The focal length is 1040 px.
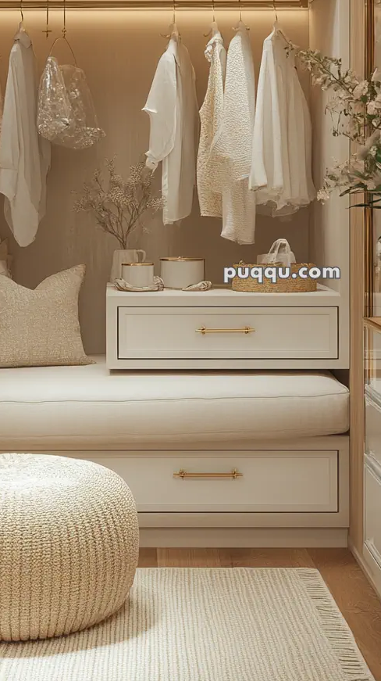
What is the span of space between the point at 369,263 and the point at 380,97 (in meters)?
0.93

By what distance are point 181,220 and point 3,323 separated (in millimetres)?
948

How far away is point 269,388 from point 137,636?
104 cm

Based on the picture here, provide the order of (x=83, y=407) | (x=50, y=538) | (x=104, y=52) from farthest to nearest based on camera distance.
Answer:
(x=104, y=52)
(x=83, y=407)
(x=50, y=538)

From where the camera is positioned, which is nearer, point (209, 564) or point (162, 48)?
point (209, 564)

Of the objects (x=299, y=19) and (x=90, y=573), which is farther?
(x=299, y=19)

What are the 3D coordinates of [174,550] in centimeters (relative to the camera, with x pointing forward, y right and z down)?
(374, -6, 73)

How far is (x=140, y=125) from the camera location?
4388mm

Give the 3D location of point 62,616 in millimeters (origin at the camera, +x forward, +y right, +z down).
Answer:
(2877, -349, 745)

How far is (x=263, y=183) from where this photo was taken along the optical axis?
3.88 metres

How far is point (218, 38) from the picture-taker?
3.95 meters

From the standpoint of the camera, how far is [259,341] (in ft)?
12.6

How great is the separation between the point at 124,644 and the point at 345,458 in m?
1.18

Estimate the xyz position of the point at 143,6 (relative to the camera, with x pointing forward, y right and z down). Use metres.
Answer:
(4.21, -0.19, -1.37)

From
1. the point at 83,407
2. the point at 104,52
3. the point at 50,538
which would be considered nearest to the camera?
the point at 50,538

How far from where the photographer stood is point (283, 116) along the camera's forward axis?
3983 mm

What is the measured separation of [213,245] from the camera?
447 cm

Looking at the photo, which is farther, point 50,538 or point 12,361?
point 12,361

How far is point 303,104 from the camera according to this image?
4037 millimetres

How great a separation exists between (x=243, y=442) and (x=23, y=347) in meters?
0.90

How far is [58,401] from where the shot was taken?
3563 mm

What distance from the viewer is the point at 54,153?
4.36 metres

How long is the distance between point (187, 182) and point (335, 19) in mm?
843
